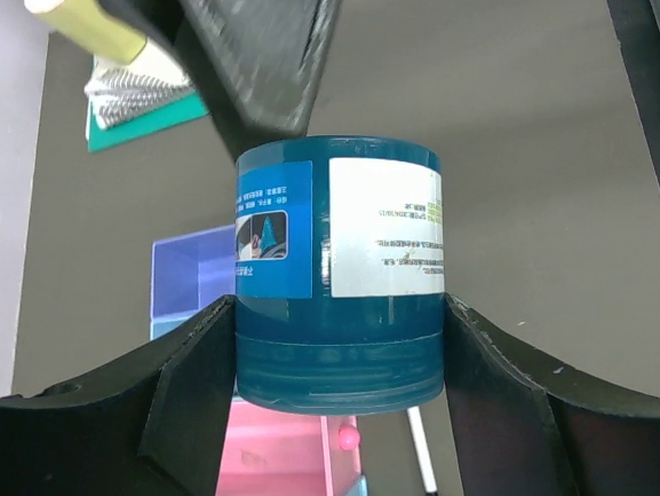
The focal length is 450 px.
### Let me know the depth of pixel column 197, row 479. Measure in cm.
10.4 centimeters.

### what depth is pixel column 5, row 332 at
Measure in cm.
54.5 centimeters.

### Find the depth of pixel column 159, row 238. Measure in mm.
512 millimeters.

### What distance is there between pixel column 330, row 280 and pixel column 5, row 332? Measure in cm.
59.7 centimeters.

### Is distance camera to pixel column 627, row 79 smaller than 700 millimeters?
Yes.

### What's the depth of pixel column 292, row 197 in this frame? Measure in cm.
11.4 centimeters.

